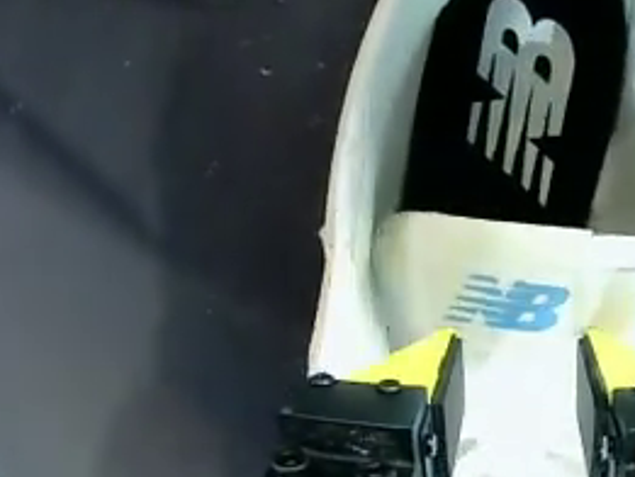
depth of the flat black insole @ (x=512, y=96)
Answer:
about 0.149m
Please tell me the depth of the spot at (x=98, y=242) as seen from the camera.
Answer:
about 0.238m
How far does the spot at (x=217, y=171) sit from the spot at (x=249, y=47)?
Answer:
about 0.050m
the depth at the spot at (x=113, y=98)?
Answer:
about 0.215m
